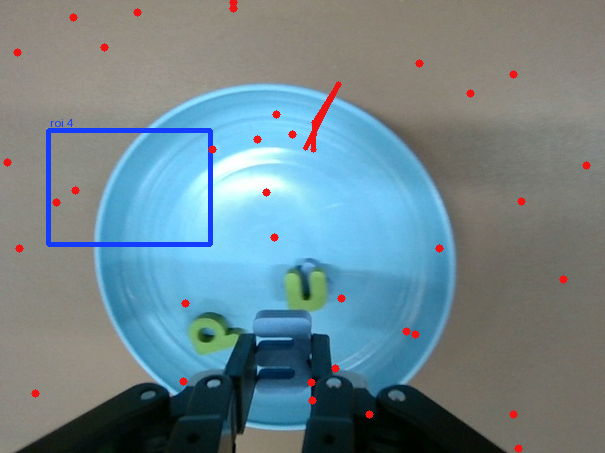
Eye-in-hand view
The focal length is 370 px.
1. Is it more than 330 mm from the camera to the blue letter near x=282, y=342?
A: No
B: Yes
A
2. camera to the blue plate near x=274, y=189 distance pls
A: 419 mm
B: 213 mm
B
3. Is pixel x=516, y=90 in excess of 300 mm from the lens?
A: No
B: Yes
A
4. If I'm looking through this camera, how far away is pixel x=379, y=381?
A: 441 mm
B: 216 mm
B
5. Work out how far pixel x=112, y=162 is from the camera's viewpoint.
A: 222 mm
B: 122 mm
A
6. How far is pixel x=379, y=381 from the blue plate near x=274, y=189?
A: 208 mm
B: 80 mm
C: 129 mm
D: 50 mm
C
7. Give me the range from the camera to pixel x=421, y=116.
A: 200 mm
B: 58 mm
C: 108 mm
A
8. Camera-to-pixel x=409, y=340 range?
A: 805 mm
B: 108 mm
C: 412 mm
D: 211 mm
D
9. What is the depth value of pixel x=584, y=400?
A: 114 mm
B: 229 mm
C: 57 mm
B
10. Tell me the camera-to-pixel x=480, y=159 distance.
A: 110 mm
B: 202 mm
B
